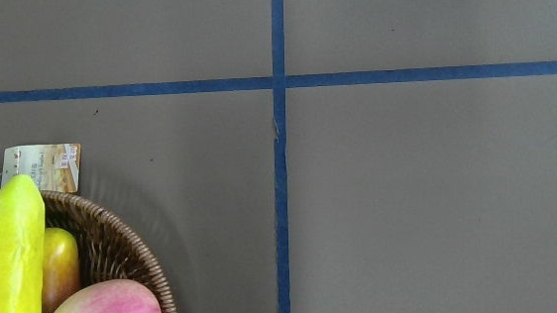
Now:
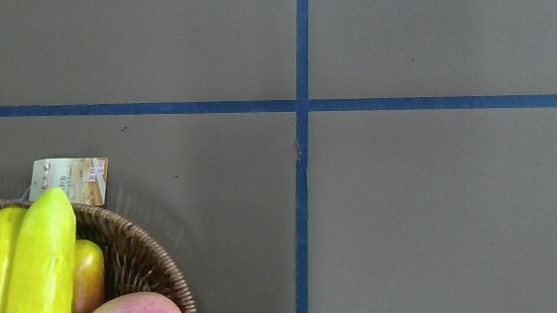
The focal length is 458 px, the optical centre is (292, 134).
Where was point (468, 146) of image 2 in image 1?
[452, 119]
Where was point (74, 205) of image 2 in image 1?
[43, 192]
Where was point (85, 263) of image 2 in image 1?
[56, 252]
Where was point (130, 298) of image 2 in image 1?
[102, 286]
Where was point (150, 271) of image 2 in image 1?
[126, 258]
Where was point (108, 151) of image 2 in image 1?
[80, 136]
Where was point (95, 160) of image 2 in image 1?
[67, 146]
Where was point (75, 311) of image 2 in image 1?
[47, 301]
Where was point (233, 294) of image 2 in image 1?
[213, 280]
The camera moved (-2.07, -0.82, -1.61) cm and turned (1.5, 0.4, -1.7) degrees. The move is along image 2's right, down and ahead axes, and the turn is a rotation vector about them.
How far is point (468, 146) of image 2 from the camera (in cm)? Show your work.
In image 1: (452, 119)
Lens distortion: small
With the camera's turn undone = (452, 119) rotated by (-1.5, -0.4, 1.7) degrees = (449, 136)
Parallax in x = 449 - 468 = -19 px
Pixels from centre = 449 - 292 = 157 px
Depth = (focal length * move right - pixels from centre * move ahead) / parallax = (458 * (-2.07) - 157 * (-1.61)) / (-19) = (-948.06 - (-252.77)) / (-19) = -695.29 / (-19) = 36.6 cm
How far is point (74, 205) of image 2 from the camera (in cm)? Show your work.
In image 1: (43, 192)
Lens distortion: small
With the camera's turn undone = (43, 192) rotated by (-1.5, -0.4, 1.7) degrees = (36, 197)
Parallax in x = 36 - 74 = -38 px
Pixels from centre = 36 - 292 = -256 px
Depth = (focal length * move right - pixels from centre * move ahead) / parallax = (458 * (-2.07) - (-256) * (-1.61)) / (-38) = (-948.06 - 412.16) / (-38) = -1360.22 / (-38) = 35.8 cm
